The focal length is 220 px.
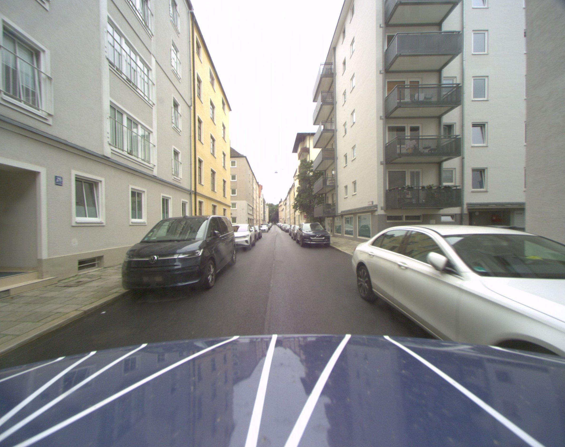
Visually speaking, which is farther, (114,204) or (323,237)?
(323,237)

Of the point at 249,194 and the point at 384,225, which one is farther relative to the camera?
the point at 249,194

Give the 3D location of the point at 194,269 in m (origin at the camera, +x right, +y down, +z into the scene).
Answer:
(-1.93, 1.00, 4.67)

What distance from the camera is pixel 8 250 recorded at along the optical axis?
5.11 metres

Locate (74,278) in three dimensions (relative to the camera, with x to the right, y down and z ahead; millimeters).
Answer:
(-5966, 1580, 5979)

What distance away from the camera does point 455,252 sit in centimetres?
264

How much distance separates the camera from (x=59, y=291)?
17.0 feet

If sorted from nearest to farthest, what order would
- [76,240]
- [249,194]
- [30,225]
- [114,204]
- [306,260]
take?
[30,225], [76,240], [114,204], [306,260], [249,194]

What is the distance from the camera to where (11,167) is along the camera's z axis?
4.58 meters

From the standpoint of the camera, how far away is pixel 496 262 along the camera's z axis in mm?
3218

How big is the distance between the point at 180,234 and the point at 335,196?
18.2 metres

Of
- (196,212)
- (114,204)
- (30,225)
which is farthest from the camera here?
(196,212)

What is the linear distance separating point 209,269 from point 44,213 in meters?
4.43

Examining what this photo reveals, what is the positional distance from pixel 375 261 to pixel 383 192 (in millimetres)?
10788

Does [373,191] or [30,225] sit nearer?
[30,225]

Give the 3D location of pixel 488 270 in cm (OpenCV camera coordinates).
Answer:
(301, 68, 328)

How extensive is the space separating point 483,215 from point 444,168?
178 inches

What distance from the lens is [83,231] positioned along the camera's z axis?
20.9 feet

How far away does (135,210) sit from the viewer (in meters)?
8.90

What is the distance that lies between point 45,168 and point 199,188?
36.7 feet

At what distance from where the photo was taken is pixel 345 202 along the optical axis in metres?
19.6

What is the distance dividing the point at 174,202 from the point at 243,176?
101ft

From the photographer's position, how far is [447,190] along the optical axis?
12084 millimetres
